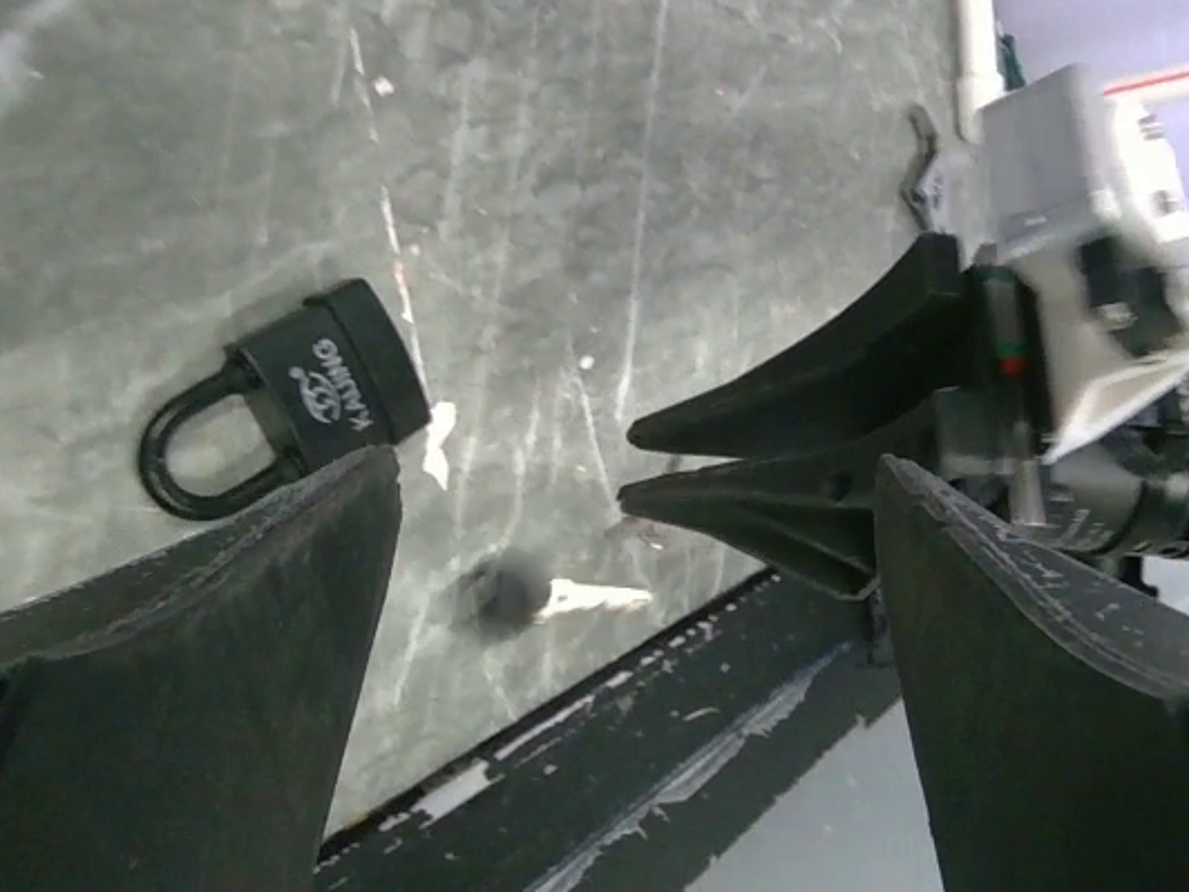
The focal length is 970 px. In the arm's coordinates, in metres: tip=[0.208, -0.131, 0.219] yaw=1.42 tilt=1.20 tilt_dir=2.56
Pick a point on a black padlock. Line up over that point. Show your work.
Black padlock: pixel (322, 372)
Going straight down, the gripper lands at: (156, 471)
Offset right in the picture: about 0.042 m
Offset up in the picture: about 0.033 m
Picture right, in the arm's axes = (cos(yaw), sin(yaw)) = (cos(1.42), sin(1.42)) = (0.150, 0.989)
Picture up, in the arm's axes = (-sin(yaw), cos(yaw)) = (-0.989, 0.150)
Move = offset right * picture right + offset up * picture up = 0.042 * (0.150, 0.989) + 0.033 * (-0.989, 0.150) = (-0.026, 0.046) m
Goal = tip + move = (0.208, -0.131) + (-0.026, 0.046) = (0.182, -0.085) m
Distance to move = sqrt((-0.026)^2 + 0.046^2) = 0.053 m
Lined up before the move (within 0.02 m)? 0.053 >= 0.02, so no
